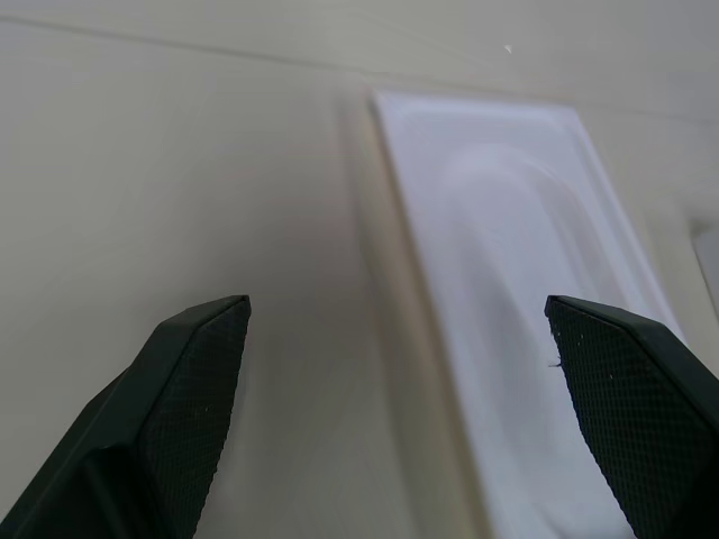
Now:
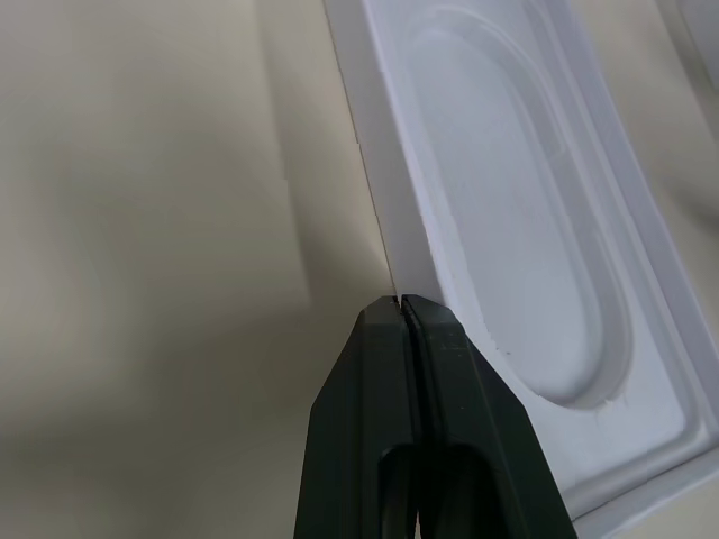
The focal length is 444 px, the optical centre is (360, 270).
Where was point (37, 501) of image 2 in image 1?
out of view
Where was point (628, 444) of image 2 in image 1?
out of view
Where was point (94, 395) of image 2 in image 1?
out of view
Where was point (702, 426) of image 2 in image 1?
out of view
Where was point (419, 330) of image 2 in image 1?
on the gripper
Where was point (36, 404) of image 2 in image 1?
out of view
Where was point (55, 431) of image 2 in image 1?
out of view
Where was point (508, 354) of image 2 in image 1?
out of view
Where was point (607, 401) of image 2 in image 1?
out of view
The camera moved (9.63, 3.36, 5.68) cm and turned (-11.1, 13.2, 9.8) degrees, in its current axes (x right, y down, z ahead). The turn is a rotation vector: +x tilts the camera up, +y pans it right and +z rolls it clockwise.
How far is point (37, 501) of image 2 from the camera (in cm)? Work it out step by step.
Match in image 1: out of view, so can't triangulate
Depth ~ 6.9 cm
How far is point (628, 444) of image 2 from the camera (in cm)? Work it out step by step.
Match in image 1: out of view, so can't triangulate
Depth ~ 12.9 cm
